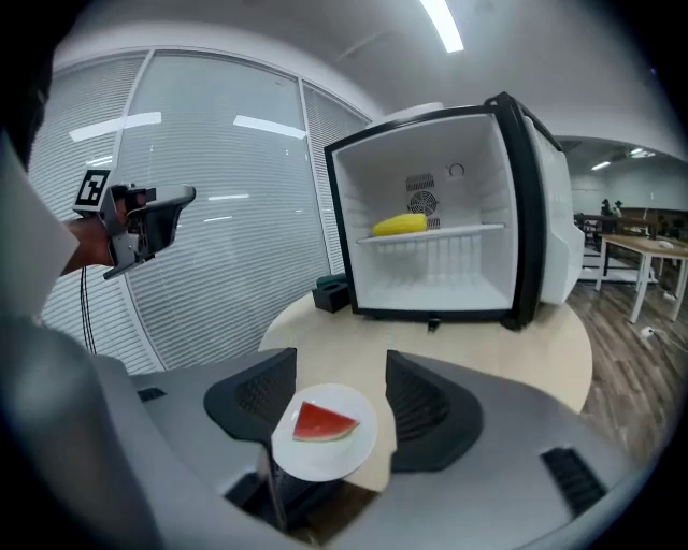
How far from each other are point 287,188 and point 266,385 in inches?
40.64

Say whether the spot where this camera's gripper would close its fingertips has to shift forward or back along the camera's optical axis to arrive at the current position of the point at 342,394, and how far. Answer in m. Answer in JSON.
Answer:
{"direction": "forward", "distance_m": 0.123}

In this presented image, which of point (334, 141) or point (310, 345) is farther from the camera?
point (334, 141)

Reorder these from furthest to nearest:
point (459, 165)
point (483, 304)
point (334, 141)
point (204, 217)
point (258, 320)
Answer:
point (334, 141) → point (258, 320) → point (204, 217) → point (459, 165) → point (483, 304)

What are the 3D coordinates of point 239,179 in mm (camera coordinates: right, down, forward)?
(-531, -471, 674)

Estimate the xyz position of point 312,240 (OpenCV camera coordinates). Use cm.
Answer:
(-20.8, -21.3, 103.0)

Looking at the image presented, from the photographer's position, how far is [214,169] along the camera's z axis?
0.576 m

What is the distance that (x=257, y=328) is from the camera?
78.1 cm

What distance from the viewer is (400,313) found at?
392 mm

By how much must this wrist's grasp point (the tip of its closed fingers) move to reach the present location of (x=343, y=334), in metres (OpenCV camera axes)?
(0.004, 0.112, 0.313)

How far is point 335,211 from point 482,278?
481 millimetres

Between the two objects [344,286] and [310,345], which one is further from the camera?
[344,286]

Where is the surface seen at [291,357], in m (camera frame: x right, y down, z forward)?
(-0.032, 0.051, 0.090)

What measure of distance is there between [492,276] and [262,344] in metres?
0.677

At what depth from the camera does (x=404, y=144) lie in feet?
1.075

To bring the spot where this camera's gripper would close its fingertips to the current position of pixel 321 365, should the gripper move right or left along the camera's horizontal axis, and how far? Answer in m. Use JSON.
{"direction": "left", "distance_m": 0.041}

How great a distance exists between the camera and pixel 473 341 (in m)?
0.279

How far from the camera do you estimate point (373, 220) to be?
552 mm

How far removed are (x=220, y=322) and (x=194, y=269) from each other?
276 mm

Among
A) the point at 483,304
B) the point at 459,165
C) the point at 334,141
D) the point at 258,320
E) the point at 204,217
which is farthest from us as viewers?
the point at 334,141

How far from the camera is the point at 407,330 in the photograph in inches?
14.90

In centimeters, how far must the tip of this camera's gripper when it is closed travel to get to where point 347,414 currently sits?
18.0

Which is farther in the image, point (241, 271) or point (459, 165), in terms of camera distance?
point (241, 271)

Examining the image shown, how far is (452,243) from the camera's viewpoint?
465 mm

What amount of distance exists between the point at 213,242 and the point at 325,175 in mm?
848

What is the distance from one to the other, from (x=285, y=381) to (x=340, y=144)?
457 mm

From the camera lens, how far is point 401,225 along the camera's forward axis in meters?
0.406
